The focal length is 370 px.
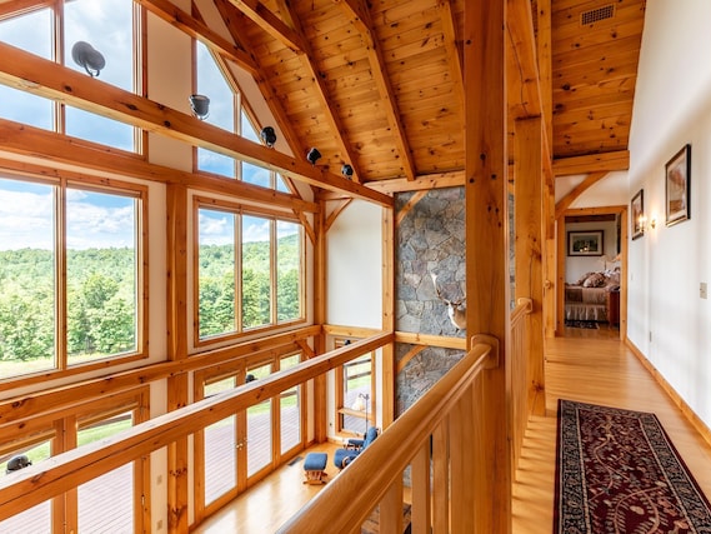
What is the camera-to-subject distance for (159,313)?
14.9ft

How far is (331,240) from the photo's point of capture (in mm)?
7205

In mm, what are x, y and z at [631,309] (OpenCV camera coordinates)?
(4169, 641, 5509)

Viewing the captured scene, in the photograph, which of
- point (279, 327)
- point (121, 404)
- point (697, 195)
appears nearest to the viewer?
point (697, 195)

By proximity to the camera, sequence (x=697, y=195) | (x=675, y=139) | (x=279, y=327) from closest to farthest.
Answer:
1. (x=697, y=195)
2. (x=675, y=139)
3. (x=279, y=327)

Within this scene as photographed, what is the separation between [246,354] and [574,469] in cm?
453

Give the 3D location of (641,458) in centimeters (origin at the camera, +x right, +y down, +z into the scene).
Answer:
(185, 124, 236)

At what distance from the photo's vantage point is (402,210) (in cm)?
649

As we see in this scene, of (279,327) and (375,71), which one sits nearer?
(375,71)

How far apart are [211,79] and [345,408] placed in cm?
594

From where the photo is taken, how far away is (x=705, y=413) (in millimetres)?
2642

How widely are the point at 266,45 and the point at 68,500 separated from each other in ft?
19.3

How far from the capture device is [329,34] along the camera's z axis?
477 centimetres

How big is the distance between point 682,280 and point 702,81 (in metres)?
1.60

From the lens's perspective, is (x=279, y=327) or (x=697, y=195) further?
(x=279, y=327)

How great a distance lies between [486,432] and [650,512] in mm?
1266

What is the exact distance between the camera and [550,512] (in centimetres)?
188

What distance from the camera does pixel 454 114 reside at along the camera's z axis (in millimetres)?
5109

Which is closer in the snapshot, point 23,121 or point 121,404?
point 23,121

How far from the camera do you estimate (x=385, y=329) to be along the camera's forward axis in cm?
651

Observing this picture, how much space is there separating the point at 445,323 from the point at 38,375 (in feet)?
17.0

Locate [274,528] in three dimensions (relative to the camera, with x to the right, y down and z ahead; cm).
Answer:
(-107, 344, 486)

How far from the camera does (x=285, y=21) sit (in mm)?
4683
